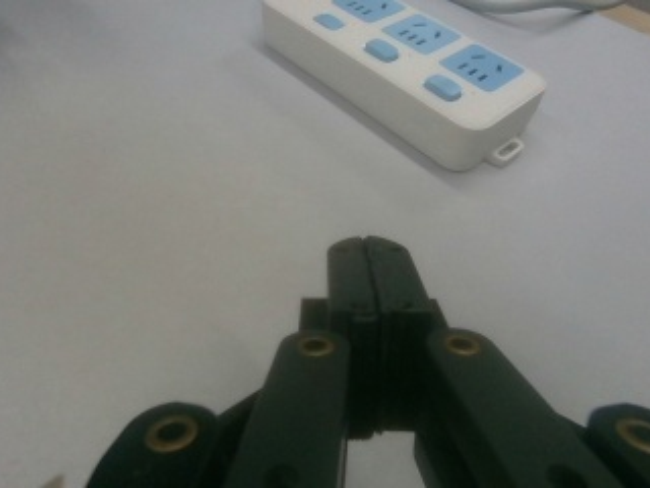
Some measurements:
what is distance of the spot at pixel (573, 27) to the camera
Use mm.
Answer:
approximately 328 mm
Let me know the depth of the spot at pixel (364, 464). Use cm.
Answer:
approximately 14.3 cm
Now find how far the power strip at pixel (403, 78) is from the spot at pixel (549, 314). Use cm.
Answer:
approximately 13.2 cm
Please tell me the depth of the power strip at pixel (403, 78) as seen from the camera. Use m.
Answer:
approximately 0.224 m
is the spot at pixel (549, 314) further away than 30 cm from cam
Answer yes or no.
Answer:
no
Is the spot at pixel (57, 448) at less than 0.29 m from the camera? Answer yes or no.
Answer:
yes
